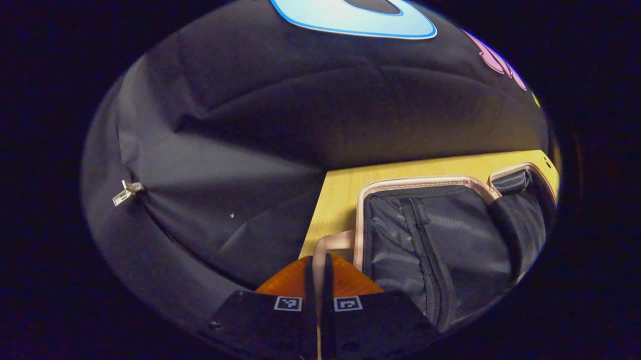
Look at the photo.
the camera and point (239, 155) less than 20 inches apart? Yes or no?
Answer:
yes
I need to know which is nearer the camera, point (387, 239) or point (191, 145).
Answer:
point (387, 239)
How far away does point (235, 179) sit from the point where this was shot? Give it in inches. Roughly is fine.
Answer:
about 14 inches
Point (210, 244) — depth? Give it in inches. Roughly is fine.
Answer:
about 12 inches
